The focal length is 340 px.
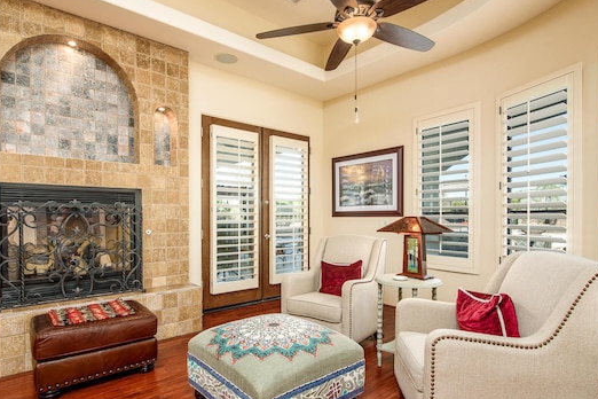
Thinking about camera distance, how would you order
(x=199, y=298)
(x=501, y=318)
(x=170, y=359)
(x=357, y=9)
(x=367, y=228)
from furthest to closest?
(x=367, y=228) → (x=199, y=298) → (x=170, y=359) → (x=357, y=9) → (x=501, y=318)

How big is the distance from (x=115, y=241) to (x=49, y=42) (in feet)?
6.19

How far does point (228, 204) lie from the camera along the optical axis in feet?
14.0

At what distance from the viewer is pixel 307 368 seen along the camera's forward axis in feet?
5.73

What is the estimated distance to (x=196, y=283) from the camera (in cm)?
390

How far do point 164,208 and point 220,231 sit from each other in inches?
32.9

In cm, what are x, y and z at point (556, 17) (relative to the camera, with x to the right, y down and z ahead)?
(214, -151, 304)

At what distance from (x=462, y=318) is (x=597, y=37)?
7.80 feet

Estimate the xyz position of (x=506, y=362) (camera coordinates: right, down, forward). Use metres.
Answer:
(0.94, 0.75, 1.57)

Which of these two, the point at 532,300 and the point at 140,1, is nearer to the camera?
the point at 532,300

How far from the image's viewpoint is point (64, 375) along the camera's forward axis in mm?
2140

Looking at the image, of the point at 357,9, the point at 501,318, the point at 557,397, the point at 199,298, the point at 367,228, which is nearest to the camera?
the point at 557,397

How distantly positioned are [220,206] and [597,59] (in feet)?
12.1

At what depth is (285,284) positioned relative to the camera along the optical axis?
3.24m

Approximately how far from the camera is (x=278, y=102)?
490 cm

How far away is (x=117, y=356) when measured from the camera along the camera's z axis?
2.35 meters

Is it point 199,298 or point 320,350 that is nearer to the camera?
point 320,350

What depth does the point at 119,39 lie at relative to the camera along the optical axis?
3.31 meters

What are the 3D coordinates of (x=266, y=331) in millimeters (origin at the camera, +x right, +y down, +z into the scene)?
(-201, 800, 2018)

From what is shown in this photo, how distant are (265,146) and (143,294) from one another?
8.08 ft

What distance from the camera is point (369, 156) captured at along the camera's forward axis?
4.74 metres

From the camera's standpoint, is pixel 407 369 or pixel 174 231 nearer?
pixel 407 369

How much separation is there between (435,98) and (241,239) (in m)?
2.88
